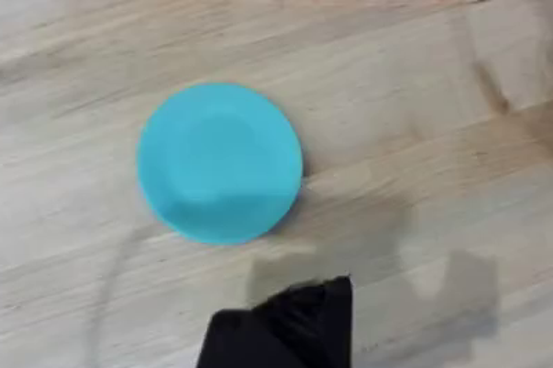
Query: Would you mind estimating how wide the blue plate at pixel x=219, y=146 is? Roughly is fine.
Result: approx. 11 cm
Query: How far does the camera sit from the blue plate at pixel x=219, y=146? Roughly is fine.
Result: approx. 36 cm
